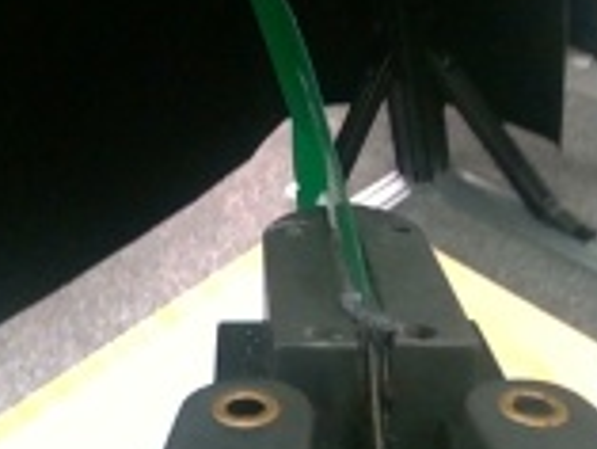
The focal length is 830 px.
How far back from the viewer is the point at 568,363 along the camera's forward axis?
1.558 ft

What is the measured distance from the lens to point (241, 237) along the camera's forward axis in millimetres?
1528

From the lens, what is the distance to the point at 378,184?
1.691 metres

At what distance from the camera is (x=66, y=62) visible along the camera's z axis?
1210mm

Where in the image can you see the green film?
(298,97)

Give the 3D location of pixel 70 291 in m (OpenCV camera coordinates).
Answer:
(-0.421, 0.123, 1.501)

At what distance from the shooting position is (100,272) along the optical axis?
1.524 meters

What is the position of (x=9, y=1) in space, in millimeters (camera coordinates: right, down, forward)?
(-396, -304, 1112)

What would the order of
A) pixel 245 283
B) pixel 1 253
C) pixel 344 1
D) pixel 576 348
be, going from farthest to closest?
pixel 344 1, pixel 1 253, pixel 245 283, pixel 576 348

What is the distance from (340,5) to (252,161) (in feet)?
1.298

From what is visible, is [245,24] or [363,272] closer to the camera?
[363,272]

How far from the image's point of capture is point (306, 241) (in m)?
0.113

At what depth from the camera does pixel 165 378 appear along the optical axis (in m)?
0.505

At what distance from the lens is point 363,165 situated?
174.6cm

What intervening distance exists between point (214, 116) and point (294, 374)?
138.2 cm

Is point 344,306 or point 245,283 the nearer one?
point 344,306

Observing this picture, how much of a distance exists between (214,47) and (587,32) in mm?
921

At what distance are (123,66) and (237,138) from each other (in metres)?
0.290
